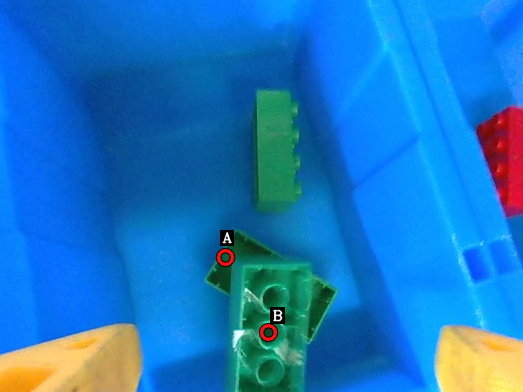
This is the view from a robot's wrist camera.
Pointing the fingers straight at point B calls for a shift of 0.9cm to the left and 7.3cm down.
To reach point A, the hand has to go left.
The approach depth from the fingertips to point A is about 9.8cm.
